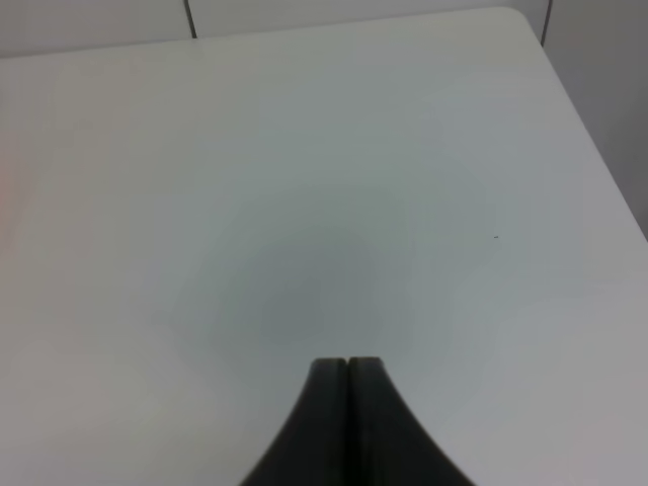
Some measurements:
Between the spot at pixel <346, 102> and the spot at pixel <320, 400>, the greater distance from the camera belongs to the spot at pixel <346, 102>.
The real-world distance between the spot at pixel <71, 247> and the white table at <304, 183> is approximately 19.5 centimeters.
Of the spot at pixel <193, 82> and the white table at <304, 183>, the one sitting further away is the spot at pixel <193, 82>.
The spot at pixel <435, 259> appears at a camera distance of 45.5 centimeters.
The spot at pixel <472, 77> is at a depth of 60.5 centimeters.
